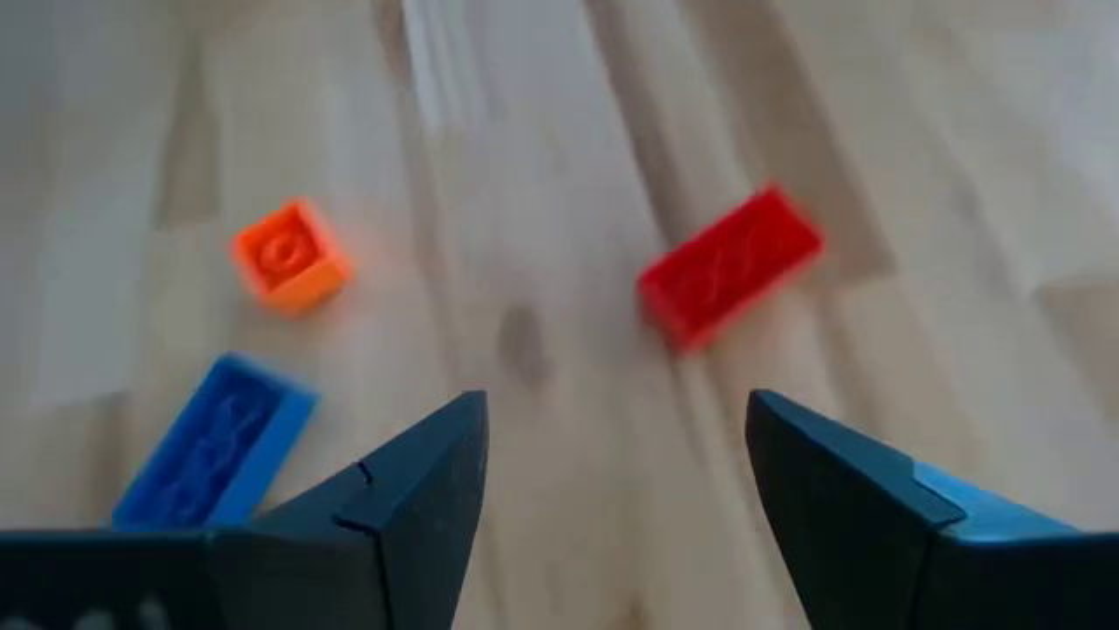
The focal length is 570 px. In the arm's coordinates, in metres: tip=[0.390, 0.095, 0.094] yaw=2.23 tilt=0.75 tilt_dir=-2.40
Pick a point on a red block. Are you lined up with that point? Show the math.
Red block: at (729, 263)
Where the gripper would land, going straight down: (623, 474)
Error right in the image ≈ 0.041 m
Error up in the image ≈ 0.072 m
Image right, in the arm's axes = (cos(yaw), sin(yaw)) = (cos(2.23), sin(2.23)) = (-0.612, 0.790)
Image up, in the arm's axes = (-sin(yaw), cos(yaw)) = (-0.790, -0.612)
Move = error right * image right + error up * image up = 0.041 * (-0.612, 0.790) + 0.072 * (-0.790, -0.612) = (-0.082, -0.012) m
Target = tip + move = (0.390, 0.095) + (-0.082, -0.012) = (0.308, 0.083) m
Length of the move = sqrt((-0.082)^2 + (-0.012)^2) = 0.083 m
Lined up (within 0.02 m)? 0.083 >= 0.02, so no
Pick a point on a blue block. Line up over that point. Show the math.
Blue block: at (215, 443)
Where the gripper would land, going straight down: (623, 474)
Error right in the image ≈ -0.138 m
Error up in the image ≈ 0.008 m
Image right, in the arm's axes = (cos(yaw), sin(yaw)) = (cos(2.23), sin(2.23)) = (-0.612, 0.790)
Image up, in the arm's axes = (-sin(yaw), cos(yaw)) = (-0.790, -0.612)
Move = error right * image right + error up * image up = -0.138 * (-0.612, 0.790) + 0.008 * (-0.790, -0.612) = (0.078, -0.114) m
Target = tip + move = (0.390, 0.095) + (0.078, -0.114) = (0.468, -0.019) m
Length of the move = sqrt(0.078^2 + (-0.114)^2) = 0.138 m
Lined up before the move (within 0.02 m)? 0.138 >= 0.02, so no
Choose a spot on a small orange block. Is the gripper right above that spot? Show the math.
Small orange block: at (287, 258)
Where the gripper would land, going straight down: (623, 474)
Error right in the image ≈ -0.127 m
Error up in the image ≈ 0.079 m
Image right, in the arm's axes = (cos(yaw), sin(yaw)) = (cos(2.23), sin(2.23)) = (-0.612, 0.790)
Image up, in the arm's axes = (-sin(yaw), cos(yaw)) = (-0.790, -0.612)
Move = error right * image right + error up * image up = -0.127 * (-0.612, 0.790) + 0.079 * (-0.790, -0.612) = (0.015, -0.149) m
Target = tip + move = (0.390, 0.095) + (0.015, -0.149) = (0.405, -0.054) m
Length of the move = sqrt(0.015^2 + (-0.149)^2) = 0.150 m
Lined up (within 0.02 m)? 0.150 >= 0.02, so no
